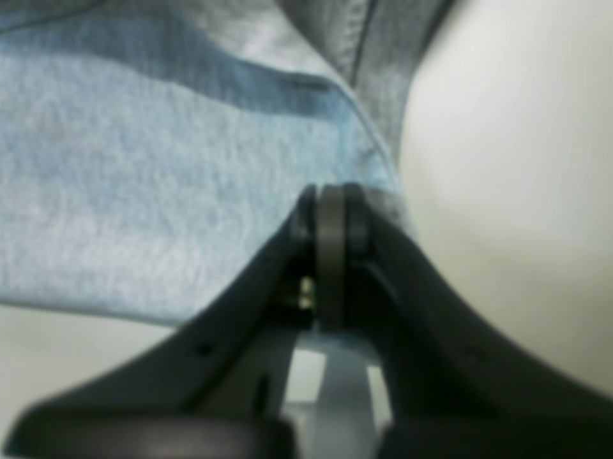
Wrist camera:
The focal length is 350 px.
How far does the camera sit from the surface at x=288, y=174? About 0.122 m from the camera.
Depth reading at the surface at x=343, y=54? Close to 0.111 m.
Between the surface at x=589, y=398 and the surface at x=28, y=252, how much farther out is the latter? 0.090 m more distance.
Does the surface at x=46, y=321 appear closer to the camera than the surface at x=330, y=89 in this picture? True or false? false
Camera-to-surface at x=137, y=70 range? About 0.127 m.
